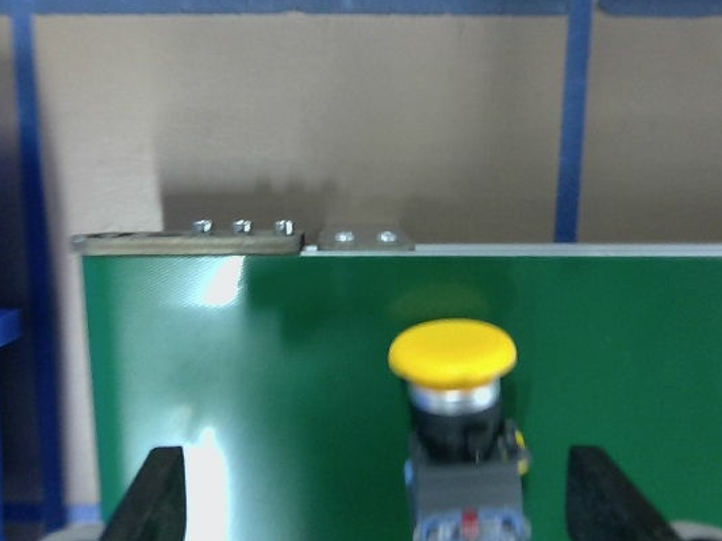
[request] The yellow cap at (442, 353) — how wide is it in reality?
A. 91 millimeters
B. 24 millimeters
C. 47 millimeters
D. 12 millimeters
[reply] B.
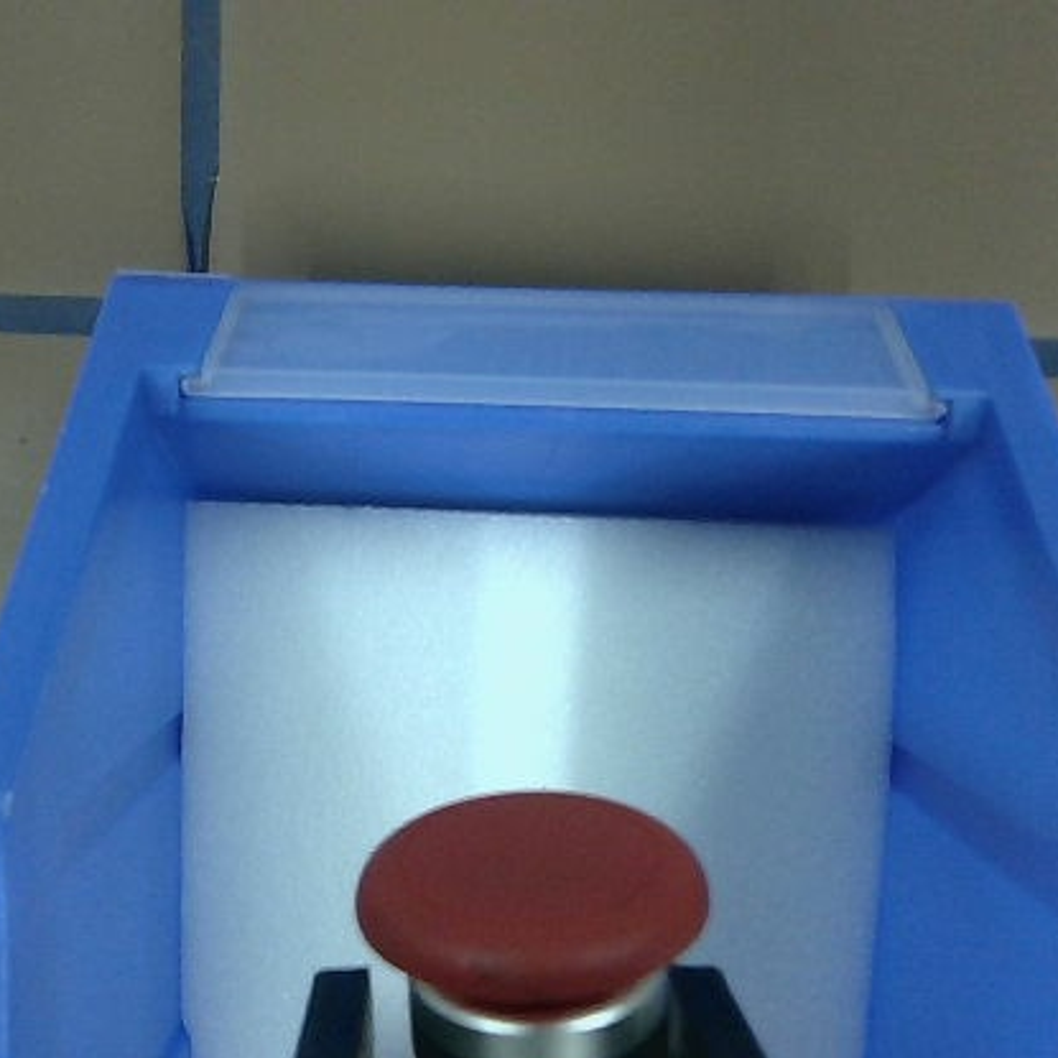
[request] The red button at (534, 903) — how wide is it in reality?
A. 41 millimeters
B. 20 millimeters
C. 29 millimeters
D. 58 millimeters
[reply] A.
